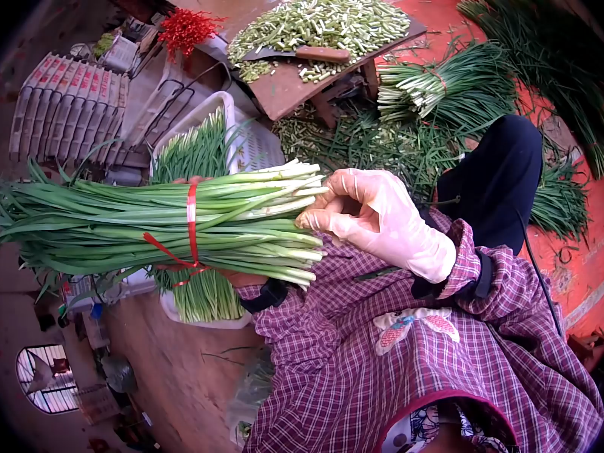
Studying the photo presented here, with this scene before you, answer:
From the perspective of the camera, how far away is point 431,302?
29.5 centimetres

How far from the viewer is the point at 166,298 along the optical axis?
701mm

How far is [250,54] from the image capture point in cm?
46.5

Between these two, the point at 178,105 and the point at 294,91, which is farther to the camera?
the point at 178,105

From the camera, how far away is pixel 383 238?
18.8 cm

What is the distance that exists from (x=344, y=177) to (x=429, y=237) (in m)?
0.097

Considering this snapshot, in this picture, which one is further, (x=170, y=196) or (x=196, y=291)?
(x=196, y=291)

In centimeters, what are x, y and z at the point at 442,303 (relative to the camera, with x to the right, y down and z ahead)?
(21.3, 11.7, 29.1)

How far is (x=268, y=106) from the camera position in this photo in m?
0.443

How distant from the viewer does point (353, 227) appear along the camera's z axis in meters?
0.195

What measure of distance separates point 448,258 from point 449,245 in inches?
0.63

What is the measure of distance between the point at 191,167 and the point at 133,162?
121.2cm

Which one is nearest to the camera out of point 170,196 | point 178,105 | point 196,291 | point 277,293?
point 170,196

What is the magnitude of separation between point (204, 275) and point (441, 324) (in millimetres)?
545

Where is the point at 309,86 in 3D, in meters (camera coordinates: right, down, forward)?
(0.012, -0.285, 0.412)

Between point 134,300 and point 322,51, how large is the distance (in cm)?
238.4

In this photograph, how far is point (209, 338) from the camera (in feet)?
3.663

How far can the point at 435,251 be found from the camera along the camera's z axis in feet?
0.605

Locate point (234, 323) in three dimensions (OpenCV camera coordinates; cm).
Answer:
(-17.7, 25.1, 54.4)

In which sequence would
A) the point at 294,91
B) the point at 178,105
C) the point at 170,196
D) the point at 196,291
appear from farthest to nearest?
the point at 178,105 > the point at 196,291 > the point at 294,91 > the point at 170,196

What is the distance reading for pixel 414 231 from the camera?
18.3cm

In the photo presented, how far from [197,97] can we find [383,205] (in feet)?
3.510
